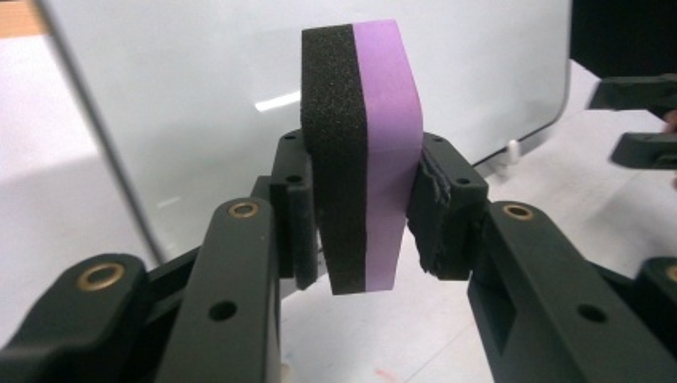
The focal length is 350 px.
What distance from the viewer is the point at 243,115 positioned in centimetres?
16.6

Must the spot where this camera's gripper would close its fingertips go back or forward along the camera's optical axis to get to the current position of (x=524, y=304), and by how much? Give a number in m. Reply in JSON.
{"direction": "back", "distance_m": 0.046}

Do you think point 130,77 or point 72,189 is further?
point 72,189

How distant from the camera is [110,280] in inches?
2.36

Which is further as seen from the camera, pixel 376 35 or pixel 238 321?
pixel 376 35

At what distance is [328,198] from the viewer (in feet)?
0.346

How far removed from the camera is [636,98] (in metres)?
0.254

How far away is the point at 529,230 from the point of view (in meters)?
0.074

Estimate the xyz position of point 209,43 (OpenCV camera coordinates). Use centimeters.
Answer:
(-5.6, -6.5, 15.1)

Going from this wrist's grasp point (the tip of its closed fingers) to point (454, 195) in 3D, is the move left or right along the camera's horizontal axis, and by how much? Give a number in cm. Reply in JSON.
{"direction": "right", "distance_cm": 2.3}

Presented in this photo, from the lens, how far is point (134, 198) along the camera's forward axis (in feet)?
0.485

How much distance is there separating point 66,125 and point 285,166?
0.821 ft

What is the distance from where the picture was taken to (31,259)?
19.6 centimetres

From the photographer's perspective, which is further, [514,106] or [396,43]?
[514,106]

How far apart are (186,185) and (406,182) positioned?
0.343 ft

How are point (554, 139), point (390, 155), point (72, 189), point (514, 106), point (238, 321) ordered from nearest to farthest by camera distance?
1. point (238, 321)
2. point (390, 155)
3. point (72, 189)
4. point (514, 106)
5. point (554, 139)

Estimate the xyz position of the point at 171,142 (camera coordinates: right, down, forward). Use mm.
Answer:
(-73, -21, 151)

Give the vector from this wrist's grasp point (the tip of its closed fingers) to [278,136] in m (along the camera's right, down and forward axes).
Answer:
(-0.036, -0.024, 0.071)

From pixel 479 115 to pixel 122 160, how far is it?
0.245m

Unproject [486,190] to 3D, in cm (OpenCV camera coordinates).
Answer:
(3.6, 0.0, 8.4)

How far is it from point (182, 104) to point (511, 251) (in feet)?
0.460

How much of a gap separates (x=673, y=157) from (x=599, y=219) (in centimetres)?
13.4

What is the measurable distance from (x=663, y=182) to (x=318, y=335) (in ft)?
1.373

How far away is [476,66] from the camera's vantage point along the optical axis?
25.9cm

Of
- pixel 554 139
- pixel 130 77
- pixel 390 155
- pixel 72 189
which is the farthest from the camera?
pixel 554 139

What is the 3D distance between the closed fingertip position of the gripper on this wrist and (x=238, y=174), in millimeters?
83

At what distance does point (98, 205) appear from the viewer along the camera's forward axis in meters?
0.223
